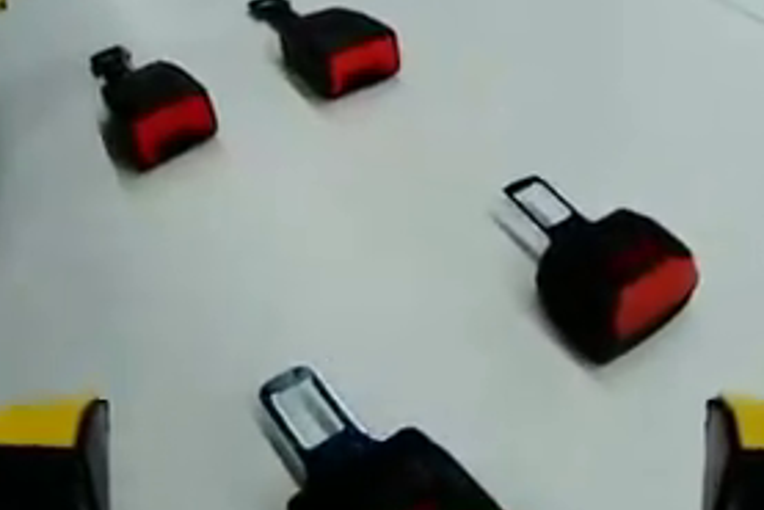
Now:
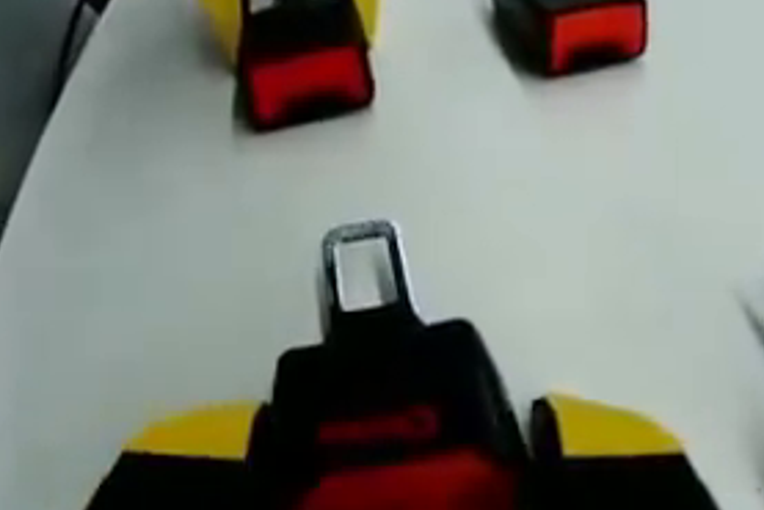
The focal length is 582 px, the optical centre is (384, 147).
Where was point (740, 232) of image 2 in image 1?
[482, 175]
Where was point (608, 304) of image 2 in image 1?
[400, 233]
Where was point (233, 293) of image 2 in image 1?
[153, 283]
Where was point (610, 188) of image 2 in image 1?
[388, 165]
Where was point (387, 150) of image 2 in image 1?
[229, 169]
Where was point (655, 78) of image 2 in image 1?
[414, 84]
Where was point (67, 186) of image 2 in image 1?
out of view
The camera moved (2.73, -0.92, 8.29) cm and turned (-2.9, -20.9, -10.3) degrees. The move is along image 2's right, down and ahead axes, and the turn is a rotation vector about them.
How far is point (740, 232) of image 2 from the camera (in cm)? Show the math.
Same point in image 1: (482, 175)
Lens distortion: too large to triangulate
Depth ≈ 15.1 cm
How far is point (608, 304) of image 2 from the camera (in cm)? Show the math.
Same point in image 1: (400, 233)
Lens distortion: too large to triangulate
Depth ≈ 14.3 cm
